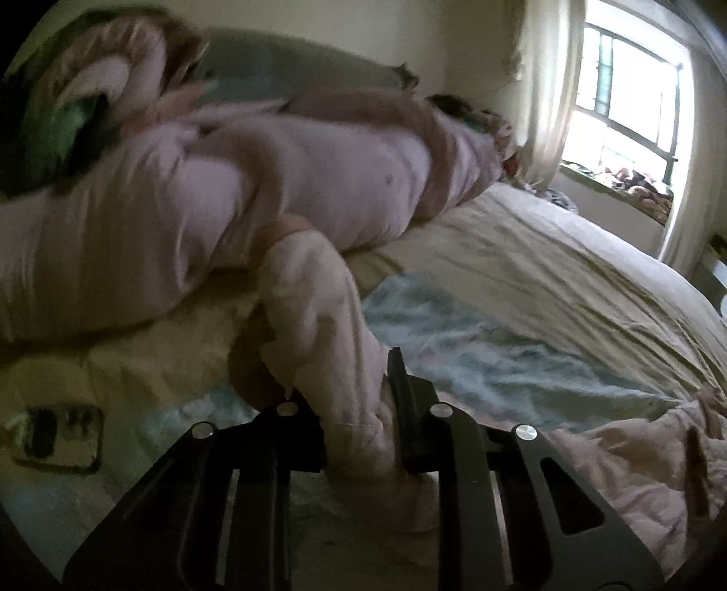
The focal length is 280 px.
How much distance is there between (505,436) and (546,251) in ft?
2.19

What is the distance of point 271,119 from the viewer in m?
0.31

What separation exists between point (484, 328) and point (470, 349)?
0.151 ft

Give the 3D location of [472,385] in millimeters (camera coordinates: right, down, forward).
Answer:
(108, 94, 250)

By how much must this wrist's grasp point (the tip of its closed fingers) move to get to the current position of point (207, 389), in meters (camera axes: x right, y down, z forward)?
(-0.139, 0.055, 0.081)

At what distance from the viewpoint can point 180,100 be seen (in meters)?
0.25

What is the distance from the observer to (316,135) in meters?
0.32

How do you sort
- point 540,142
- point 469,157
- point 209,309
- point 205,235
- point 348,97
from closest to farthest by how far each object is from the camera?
1. point 205,235
2. point 209,309
3. point 348,97
4. point 469,157
5. point 540,142

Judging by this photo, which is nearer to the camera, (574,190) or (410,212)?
(410,212)

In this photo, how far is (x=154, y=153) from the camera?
0.623ft

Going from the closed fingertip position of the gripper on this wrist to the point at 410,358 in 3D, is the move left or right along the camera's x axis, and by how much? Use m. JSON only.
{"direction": "right", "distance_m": 0.047}

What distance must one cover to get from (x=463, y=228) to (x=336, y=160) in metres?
0.38

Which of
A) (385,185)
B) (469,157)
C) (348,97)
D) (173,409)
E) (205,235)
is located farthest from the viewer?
(469,157)

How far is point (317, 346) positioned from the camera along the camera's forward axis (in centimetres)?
8.6

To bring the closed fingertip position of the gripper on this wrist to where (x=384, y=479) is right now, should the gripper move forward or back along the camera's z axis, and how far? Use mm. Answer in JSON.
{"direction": "back", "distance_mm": 59}

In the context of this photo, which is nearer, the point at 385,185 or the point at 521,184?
the point at 385,185

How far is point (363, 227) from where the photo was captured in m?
0.39

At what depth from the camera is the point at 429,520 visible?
7.0cm

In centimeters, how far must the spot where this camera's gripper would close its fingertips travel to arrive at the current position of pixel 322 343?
5.0

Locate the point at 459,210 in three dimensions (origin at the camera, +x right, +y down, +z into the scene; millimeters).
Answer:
(267, -220, 723)

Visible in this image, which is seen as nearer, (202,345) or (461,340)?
(202,345)

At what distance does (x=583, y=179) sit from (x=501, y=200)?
165.9 centimetres

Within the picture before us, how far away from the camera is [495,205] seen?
84.1cm

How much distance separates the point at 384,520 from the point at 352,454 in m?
0.03

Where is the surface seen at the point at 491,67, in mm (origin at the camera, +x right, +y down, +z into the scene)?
(1123, -1946, 1676)

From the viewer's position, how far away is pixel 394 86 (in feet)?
4.29

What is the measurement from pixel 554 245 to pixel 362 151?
23.19 inches
